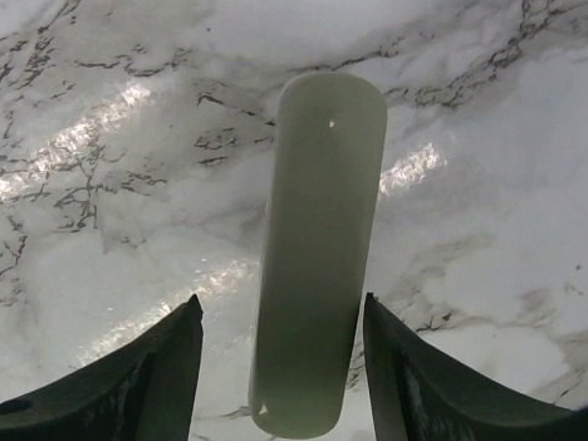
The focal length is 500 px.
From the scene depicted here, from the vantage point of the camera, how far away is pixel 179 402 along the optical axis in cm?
11.9

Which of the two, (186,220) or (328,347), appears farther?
(186,220)

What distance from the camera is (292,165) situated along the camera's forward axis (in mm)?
128

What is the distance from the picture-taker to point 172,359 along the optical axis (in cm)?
11.4

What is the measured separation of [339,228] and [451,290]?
0.254 feet

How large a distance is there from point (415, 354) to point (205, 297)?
103 mm

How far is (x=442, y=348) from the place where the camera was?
7.66 inches

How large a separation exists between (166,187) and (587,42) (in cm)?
14.5

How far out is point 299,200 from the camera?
0.13 meters

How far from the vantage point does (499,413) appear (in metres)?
0.07

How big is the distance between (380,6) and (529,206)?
8.7 centimetres

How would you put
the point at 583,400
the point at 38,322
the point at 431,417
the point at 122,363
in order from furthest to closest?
the point at 583,400 → the point at 38,322 → the point at 122,363 → the point at 431,417

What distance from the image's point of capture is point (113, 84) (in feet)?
0.52

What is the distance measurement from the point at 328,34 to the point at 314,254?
7.0 cm

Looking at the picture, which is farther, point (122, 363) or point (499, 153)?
point (499, 153)

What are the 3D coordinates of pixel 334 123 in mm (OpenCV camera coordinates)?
(10, -24, 126)

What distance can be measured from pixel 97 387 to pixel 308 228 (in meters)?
0.07

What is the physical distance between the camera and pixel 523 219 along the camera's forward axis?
177 mm

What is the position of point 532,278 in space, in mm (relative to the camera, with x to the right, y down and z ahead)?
(91, 22, 185)

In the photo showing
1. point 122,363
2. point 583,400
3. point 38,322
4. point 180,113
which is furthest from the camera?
point 583,400

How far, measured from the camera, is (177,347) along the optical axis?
0.389 ft

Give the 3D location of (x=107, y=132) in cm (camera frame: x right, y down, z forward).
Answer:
(-6.1, -2.8, 16.3)

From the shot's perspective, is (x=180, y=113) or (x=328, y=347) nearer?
(x=328, y=347)
